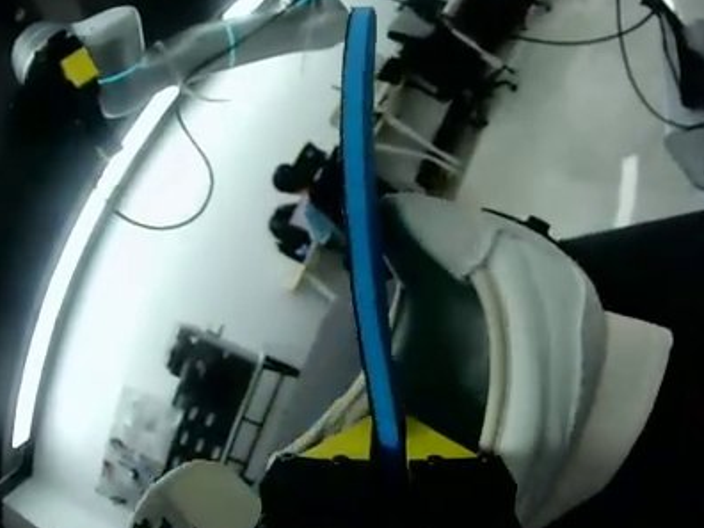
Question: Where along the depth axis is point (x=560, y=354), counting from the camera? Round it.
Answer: I'd estimate 9 cm.

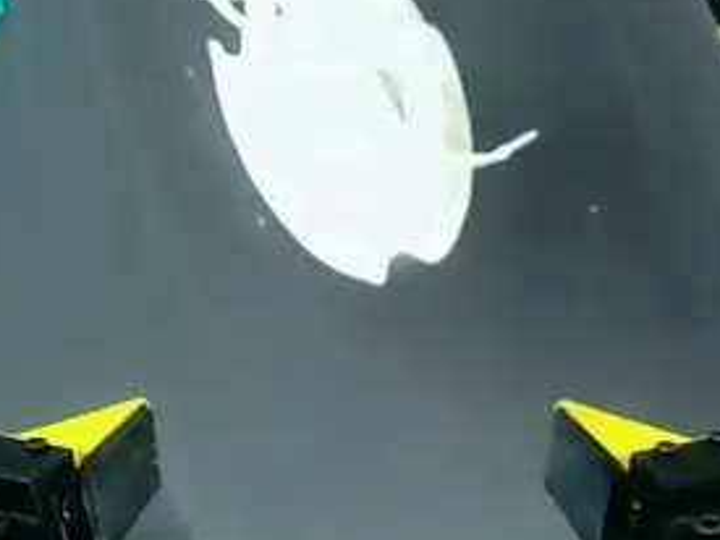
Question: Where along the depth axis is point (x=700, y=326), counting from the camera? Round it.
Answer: I'd estimate 26 cm.

